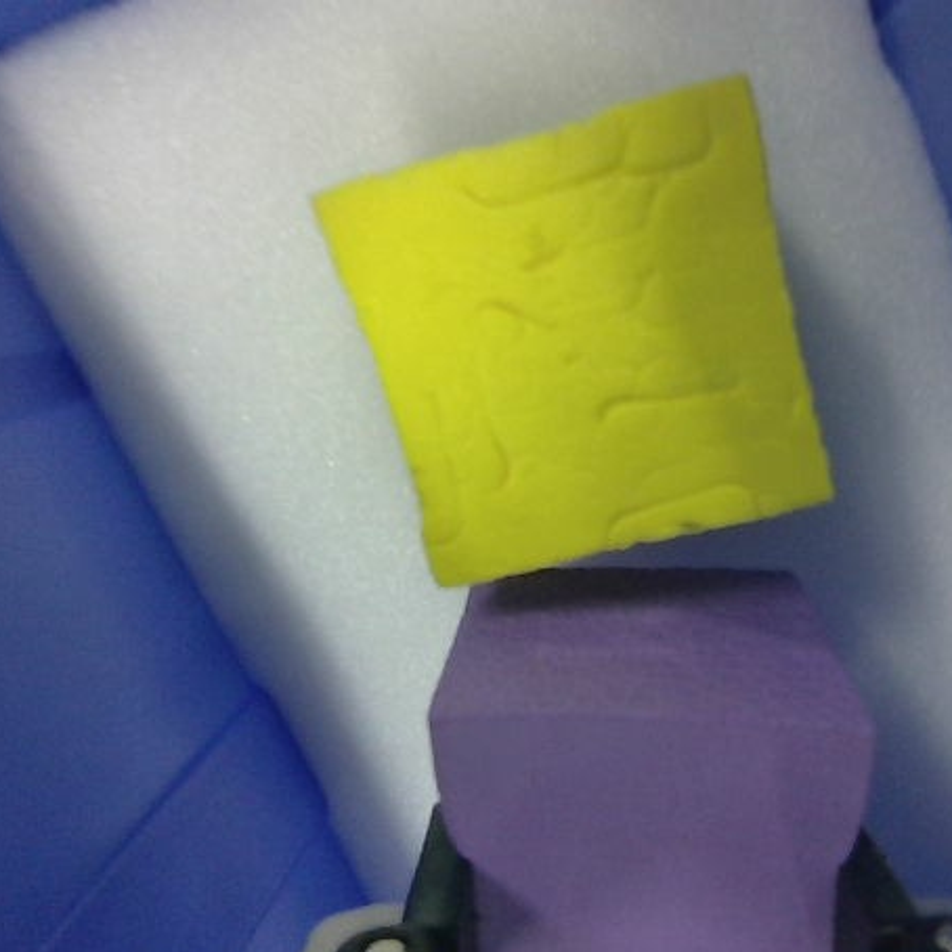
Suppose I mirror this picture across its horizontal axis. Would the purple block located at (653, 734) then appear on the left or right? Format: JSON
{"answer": "right"}
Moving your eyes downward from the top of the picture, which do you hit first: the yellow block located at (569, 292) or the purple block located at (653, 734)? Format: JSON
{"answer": "the yellow block"}
